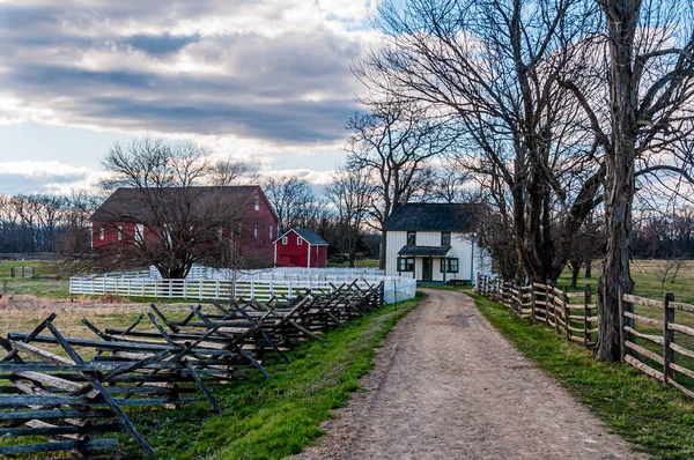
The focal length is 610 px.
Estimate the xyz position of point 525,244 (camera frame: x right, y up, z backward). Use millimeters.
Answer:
(5758, -466, -19562)

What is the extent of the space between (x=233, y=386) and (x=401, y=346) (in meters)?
4.31

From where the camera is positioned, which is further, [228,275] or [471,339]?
[228,275]

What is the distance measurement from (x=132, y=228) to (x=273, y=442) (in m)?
32.0

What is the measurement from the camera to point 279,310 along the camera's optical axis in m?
16.1

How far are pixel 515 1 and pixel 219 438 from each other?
12219 millimetres

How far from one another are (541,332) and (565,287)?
1.91 meters

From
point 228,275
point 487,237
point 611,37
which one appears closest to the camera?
point 611,37

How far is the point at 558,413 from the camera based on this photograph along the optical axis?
8.15 m

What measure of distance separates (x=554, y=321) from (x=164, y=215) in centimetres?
2403

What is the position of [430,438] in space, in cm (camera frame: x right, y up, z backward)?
(96, -238, -693)

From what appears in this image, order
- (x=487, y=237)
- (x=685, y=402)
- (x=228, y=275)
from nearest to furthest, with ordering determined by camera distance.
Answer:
1. (x=685, y=402)
2. (x=487, y=237)
3. (x=228, y=275)

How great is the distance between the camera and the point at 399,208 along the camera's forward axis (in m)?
52.6

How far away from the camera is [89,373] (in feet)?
23.6

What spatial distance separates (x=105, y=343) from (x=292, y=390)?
307 cm

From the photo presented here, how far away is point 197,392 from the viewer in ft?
35.6

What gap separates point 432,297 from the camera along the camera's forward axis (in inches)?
1308

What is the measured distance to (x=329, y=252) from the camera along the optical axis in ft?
236

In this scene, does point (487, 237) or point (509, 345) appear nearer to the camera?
point (509, 345)

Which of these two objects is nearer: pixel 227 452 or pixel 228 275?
pixel 227 452

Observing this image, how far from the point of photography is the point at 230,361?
11516 mm

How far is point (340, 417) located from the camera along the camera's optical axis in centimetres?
780

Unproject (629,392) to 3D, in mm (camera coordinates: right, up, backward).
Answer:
(4407, -2532, -9461)
